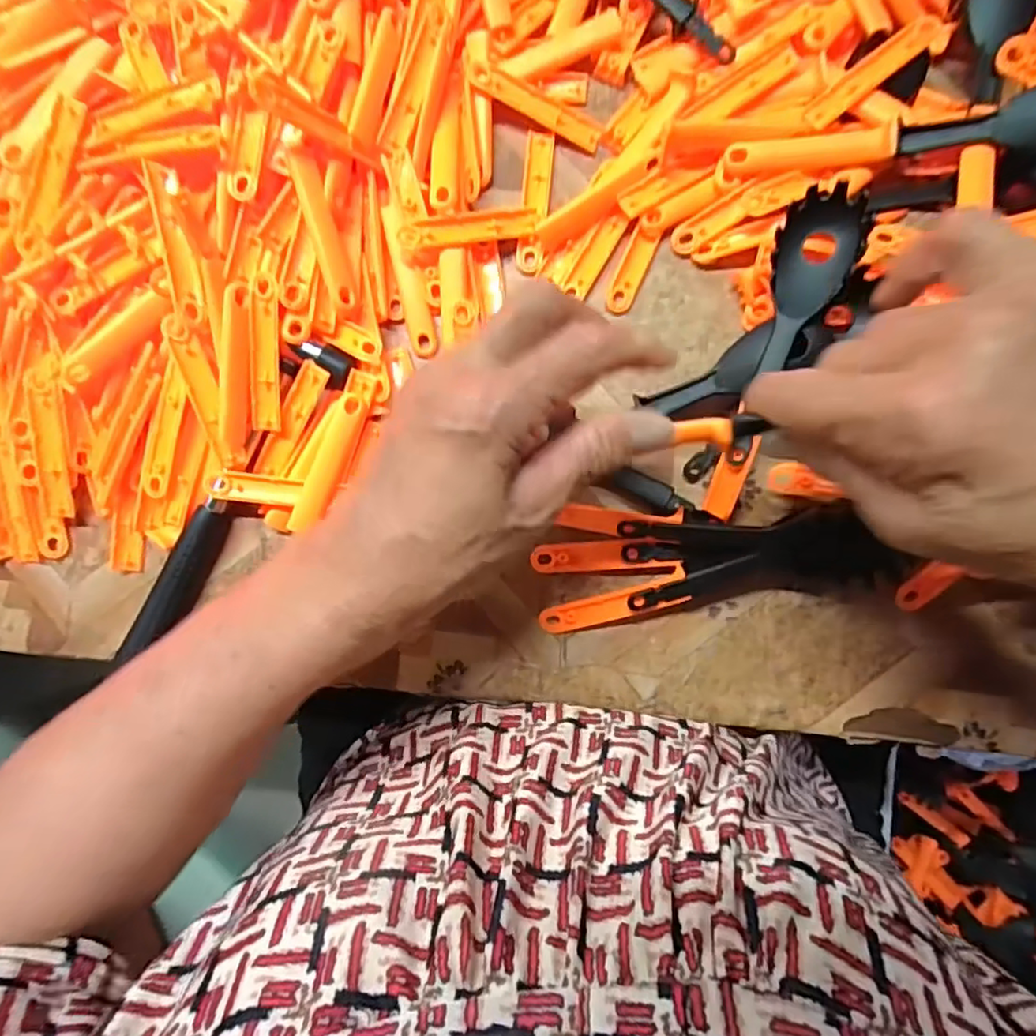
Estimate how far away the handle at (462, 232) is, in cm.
31.4
